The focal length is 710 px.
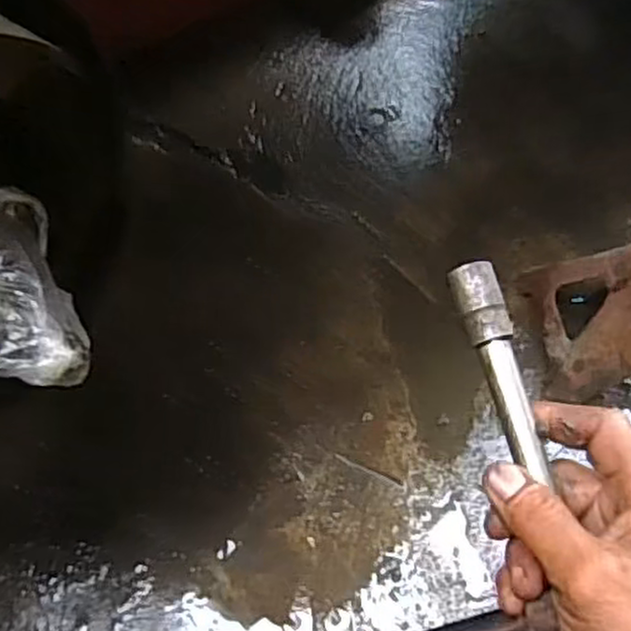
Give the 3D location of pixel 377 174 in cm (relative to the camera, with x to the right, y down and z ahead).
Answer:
(9.0, -20.7, 104.3)

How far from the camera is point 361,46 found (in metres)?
1.172

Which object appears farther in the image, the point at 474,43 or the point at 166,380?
the point at 474,43

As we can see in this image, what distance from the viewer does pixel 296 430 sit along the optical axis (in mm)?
849

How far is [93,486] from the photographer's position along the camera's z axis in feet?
2.667

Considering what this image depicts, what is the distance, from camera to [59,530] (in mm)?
791

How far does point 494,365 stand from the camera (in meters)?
0.336

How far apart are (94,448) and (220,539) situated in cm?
18.1

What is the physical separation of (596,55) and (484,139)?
282 millimetres

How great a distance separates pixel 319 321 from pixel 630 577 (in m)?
0.658

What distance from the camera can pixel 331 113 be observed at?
3.602 ft

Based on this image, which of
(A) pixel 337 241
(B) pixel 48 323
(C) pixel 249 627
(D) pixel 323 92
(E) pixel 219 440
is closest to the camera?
(B) pixel 48 323

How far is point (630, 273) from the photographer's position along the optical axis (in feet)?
2.577

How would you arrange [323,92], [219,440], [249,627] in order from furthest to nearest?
[323,92] > [219,440] > [249,627]

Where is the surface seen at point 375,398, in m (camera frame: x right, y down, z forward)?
(0.073, 0.102, 0.874)

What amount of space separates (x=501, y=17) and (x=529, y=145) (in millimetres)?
267

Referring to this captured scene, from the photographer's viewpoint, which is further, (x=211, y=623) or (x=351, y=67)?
(x=351, y=67)

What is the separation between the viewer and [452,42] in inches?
46.05

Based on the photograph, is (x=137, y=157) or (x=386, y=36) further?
(x=386, y=36)

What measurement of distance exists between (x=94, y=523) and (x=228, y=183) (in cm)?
49.7

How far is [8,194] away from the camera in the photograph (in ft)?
1.517

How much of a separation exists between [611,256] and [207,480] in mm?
531

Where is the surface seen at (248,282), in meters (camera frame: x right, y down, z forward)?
(-0.089, -0.043, 0.941)
